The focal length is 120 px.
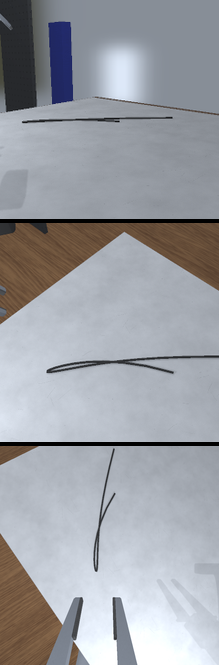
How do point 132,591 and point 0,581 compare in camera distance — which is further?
point 0,581

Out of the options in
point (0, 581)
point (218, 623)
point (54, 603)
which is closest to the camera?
point (54, 603)

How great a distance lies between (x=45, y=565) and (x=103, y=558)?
0.516ft

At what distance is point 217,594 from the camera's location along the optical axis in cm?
36.4

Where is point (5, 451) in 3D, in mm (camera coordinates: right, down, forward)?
(-1096, -1096, 1245)

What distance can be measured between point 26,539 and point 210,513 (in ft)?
1.85

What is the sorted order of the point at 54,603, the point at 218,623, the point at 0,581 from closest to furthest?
the point at 54,603 < the point at 218,623 < the point at 0,581

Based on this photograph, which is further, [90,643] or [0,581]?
[0,581]

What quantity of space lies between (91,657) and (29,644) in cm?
124.8

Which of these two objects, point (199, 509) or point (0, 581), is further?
point (0, 581)

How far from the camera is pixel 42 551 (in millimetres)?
319

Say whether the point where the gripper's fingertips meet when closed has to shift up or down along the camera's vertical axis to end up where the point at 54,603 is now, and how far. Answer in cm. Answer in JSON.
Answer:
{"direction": "down", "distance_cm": 8.8}

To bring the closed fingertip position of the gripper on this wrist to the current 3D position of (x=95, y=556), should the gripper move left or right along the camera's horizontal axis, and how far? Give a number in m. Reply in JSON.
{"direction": "left", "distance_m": 0.029}

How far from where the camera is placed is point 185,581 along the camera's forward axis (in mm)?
356

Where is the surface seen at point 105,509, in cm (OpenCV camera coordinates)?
(-1.3, -13.4, 34.6)

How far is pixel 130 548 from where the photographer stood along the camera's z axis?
0.34m

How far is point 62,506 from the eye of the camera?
0.33 meters

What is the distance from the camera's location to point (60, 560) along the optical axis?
1.057 ft

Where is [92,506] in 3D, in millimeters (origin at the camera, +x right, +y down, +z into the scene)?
(-51, -144, 342)

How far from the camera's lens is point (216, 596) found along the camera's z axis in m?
0.36

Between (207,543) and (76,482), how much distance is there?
44.7 centimetres

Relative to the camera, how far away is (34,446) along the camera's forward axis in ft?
4.20

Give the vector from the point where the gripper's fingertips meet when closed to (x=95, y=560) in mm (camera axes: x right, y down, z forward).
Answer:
(-30, -26, 225)

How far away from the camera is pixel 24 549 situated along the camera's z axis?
0.32 metres

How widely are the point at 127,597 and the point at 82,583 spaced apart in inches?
5.25

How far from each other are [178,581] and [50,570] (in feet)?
1.21

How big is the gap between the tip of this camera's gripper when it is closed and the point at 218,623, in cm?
45.6
